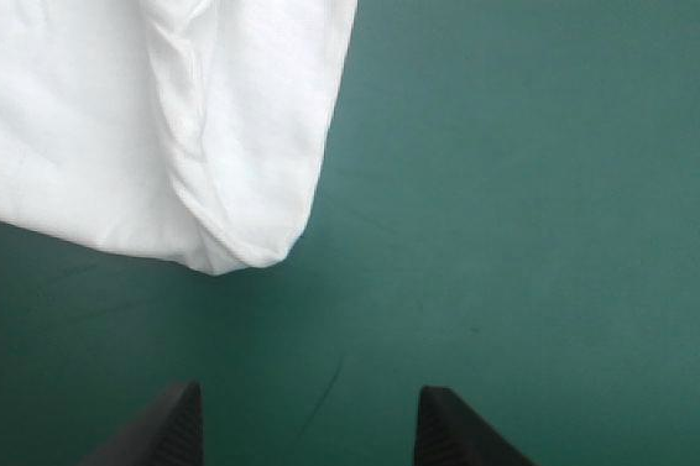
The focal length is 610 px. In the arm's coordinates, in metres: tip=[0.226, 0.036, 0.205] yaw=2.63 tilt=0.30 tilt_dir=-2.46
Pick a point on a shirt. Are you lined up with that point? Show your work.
Shirt: pixel (69, 124)
Spot straight below the gripper: (270, 323)
Gap right in the picture ≈ -0.075 m
Gap up in the picture ≈ 0.075 m
Picture right, in the arm's axes = (cos(yaw), sin(yaw)) = (cos(2.63), sin(2.63)) = (-0.872, 0.490)
Picture up, in the arm's axes = (-sin(yaw), cos(yaw)) = (-0.490, -0.872)
Move = gap right × picture right + gap up × picture up = -0.075 × (-0.872, 0.490) + 0.075 × (-0.490, -0.872) = (0.029, -0.102) m
Goal = tip + move = (0.226, 0.036) + (0.029, -0.102) = (0.255, -0.066) m
Length of the move = √(0.029² + (-0.102)²) = 0.106 m
Lined up (within 0.02 m)? 0.106 ≥ 0.02, so no
